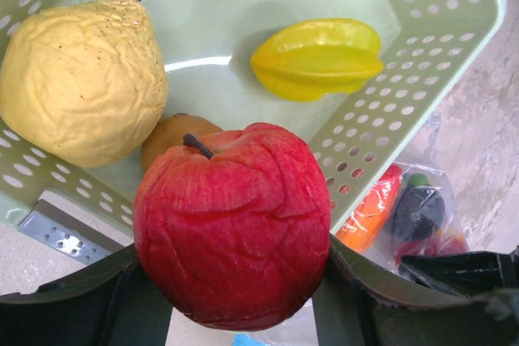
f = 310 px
Q1. Suppose someone stood far beyond both objects, looking straight back toward the camera. Which would be nearer to them, the red fruit at column 232, row 219 or the brown fruit at column 183, row 124?
A1. The brown fruit.

Q2. A tight bounding box around the yellow starfruit at column 316, row 59 must grow to also include the red fruit at column 232, row 219. Which side edge has to be pushed outward, the right or left one?
A2. Left.

Q3. After the yellow starfruit at column 316, row 59 and the red fruit at column 232, row 219 trade places, the red fruit at column 232, row 219 ends up on which side of where it started in the image, right or left?
A3. Right.

Q4. If the camera's far clipping plane were pulled steadily inward, which of the red fruit at column 232, row 219 or the yellow starfruit at column 316, row 59 would get clipped first?
A4. The yellow starfruit.

